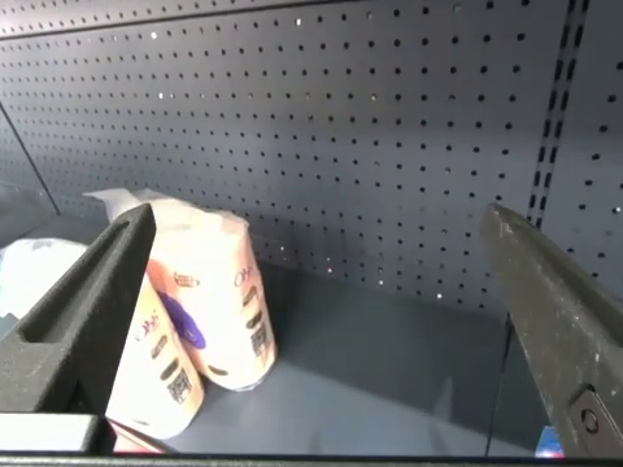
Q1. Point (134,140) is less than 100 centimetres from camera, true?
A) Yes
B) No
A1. A) Yes

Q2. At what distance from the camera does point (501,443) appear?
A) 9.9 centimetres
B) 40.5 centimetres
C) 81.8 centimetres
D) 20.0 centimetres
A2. B) 40.5 centimetres

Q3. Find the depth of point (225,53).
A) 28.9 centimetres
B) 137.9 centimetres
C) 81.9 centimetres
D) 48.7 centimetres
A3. D) 48.7 centimetres

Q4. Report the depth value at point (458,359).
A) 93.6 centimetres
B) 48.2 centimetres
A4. B) 48.2 centimetres

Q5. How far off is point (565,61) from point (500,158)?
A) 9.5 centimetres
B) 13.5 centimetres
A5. A) 9.5 centimetres

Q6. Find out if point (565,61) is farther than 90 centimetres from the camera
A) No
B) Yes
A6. A) No

